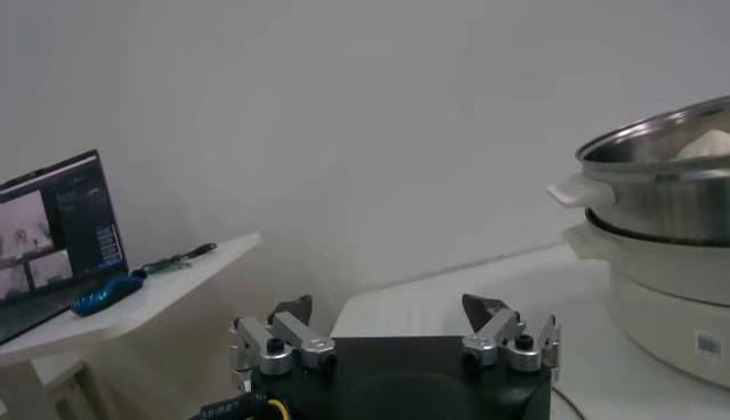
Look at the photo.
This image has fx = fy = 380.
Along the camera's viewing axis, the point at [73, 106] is 88.3 centimeters out.
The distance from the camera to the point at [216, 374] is 100.6 centimeters.
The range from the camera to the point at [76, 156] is 74.2 centimeters.
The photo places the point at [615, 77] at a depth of 65.3 centimeters.
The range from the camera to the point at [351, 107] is 75.8 centimeters.
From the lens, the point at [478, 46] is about 68.5 centimeters away.
